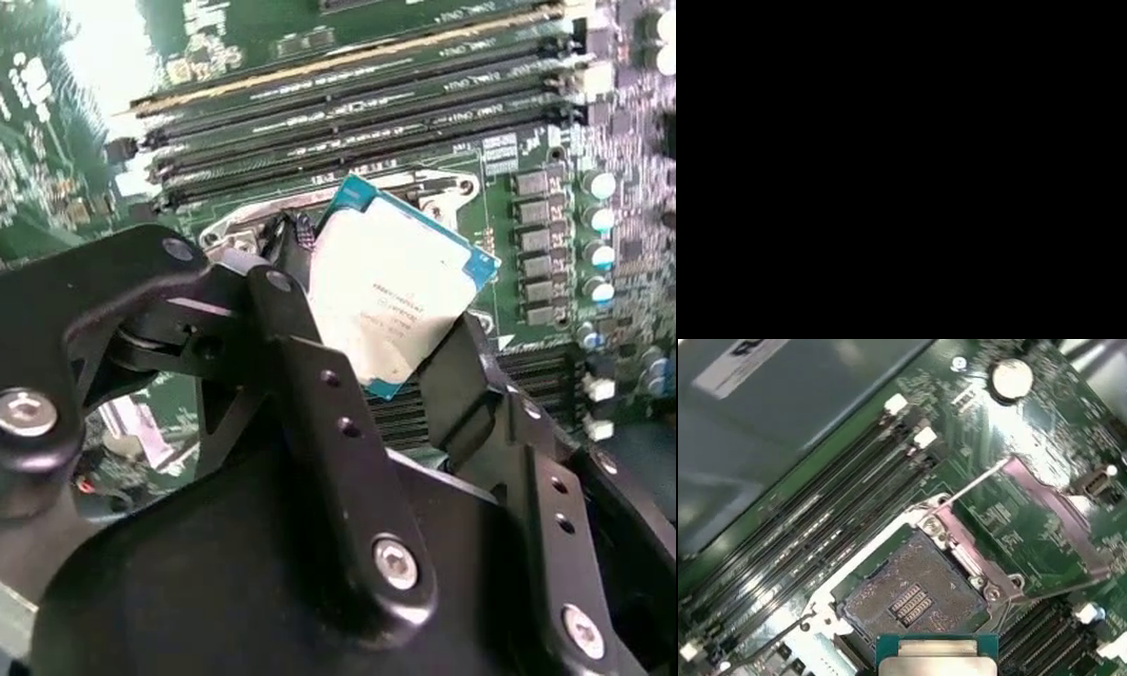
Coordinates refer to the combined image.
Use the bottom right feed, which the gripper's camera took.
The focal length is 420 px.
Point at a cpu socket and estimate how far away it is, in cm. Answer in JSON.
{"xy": [909, 598], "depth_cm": 21.3}
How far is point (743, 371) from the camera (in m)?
0.104
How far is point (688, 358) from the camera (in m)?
0.083
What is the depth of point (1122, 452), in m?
0.217
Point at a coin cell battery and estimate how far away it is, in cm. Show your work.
Location: (1011, 377)
Edges: (989, 393), (1028, 366)
Size in pixels = √((1028 - 989)² + (393 - 366)²) = 47 px
Actual size ≈ 2.3 cm
Distance = focal length × actual size / size in pixels = 420 × 2.3 / 47 = 20.6 cm
